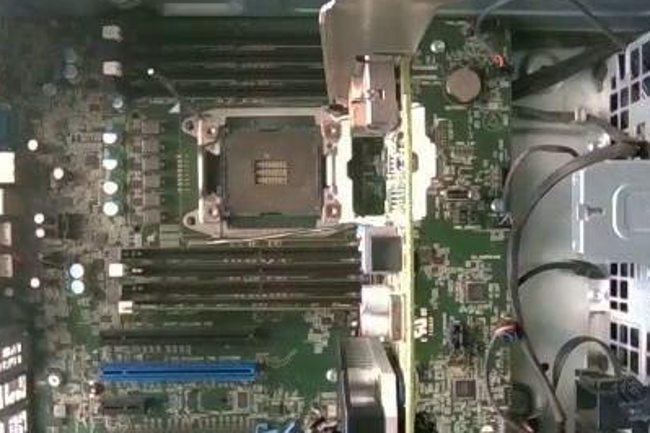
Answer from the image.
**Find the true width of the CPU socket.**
approximately 3 inches

